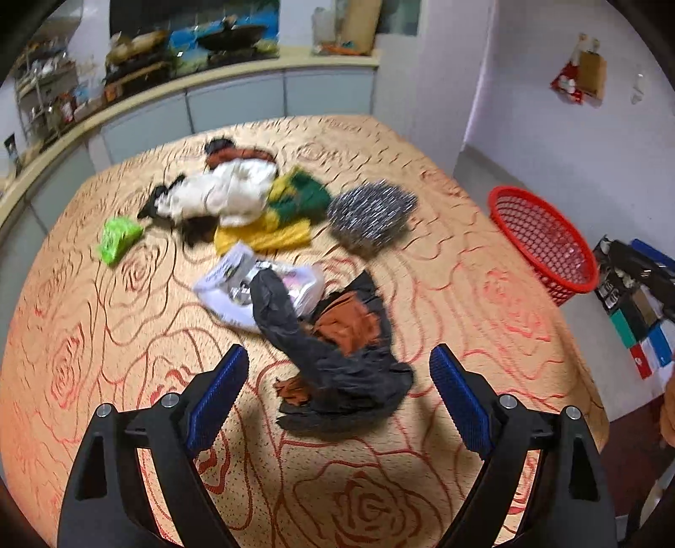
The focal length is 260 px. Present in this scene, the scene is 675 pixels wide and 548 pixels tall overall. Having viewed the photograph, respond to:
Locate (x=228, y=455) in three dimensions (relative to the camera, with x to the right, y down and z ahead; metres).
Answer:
(-0.061, 0.098, 0.112)

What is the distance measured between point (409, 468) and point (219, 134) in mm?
521

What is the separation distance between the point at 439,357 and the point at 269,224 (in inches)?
5.79

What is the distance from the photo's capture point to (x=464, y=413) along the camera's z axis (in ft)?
0.25

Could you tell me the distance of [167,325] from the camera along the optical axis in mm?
160

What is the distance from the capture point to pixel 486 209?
4.763 ft

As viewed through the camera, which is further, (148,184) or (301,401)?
(148,184)

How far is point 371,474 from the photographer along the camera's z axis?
0.11m

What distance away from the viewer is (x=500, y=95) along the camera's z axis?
4.576 feet

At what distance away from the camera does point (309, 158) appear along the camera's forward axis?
0.31 metres

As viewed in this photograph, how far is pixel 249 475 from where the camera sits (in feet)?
0.35

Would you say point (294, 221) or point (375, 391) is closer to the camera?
point (375, 391)

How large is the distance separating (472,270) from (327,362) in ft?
0.55

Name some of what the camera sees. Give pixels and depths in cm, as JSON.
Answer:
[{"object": "green wrapper", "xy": [118, 236], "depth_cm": 19.1}, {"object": "steel scourer", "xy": [371, 215], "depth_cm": 18.7}, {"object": "white packet", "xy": [223, 289], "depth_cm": 14.6}]

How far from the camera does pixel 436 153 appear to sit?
94.6 cm

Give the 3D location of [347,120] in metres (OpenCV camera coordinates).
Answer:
(0.020, -0.302, 0.426)

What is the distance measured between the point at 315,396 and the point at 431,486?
0.299 feet

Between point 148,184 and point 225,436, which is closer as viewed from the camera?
point 225,436
